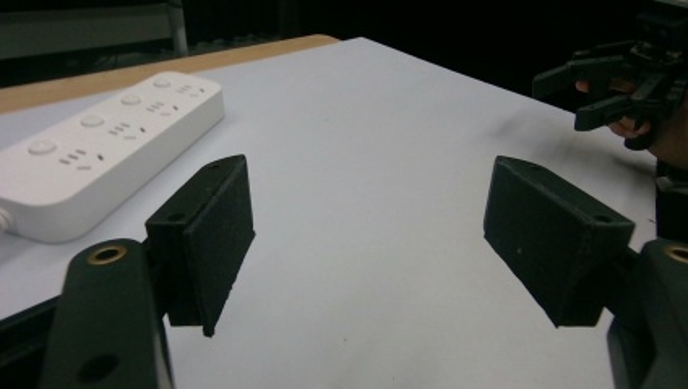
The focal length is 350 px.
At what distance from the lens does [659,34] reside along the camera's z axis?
328 mm

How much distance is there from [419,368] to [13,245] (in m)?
0.25

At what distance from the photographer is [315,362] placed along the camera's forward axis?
0.604 ft

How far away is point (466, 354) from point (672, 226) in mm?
284

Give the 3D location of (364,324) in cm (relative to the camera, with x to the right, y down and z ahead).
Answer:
(1.2, 7.6, 20.6)

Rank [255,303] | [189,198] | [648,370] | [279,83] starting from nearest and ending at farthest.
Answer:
[648,370], [189,198], [255,303], [279,83]

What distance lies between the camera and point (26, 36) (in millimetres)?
1390

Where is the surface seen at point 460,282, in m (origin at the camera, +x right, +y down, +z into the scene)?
(0.079, 0.060, 0.241)

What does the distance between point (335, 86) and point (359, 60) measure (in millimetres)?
129

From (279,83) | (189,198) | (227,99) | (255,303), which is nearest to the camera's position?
(189,198)

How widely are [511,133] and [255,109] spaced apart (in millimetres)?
316

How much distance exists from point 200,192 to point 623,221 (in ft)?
0.31

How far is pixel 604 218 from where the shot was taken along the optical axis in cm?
7.4

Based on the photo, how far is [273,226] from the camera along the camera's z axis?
0.844 feet

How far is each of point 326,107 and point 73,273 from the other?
1.242 ft

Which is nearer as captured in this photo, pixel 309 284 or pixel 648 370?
pixel 648 370

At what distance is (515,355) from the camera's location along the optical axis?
0.20m

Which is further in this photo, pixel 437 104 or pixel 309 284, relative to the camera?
pixel 437 104

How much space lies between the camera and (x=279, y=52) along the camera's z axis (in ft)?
1.98

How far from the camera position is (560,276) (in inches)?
3.15

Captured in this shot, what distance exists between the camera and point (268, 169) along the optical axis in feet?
1.02

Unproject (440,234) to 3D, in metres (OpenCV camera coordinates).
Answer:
(0.076, 0.031, 0.277)

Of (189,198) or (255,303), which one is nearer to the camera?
(189,198)
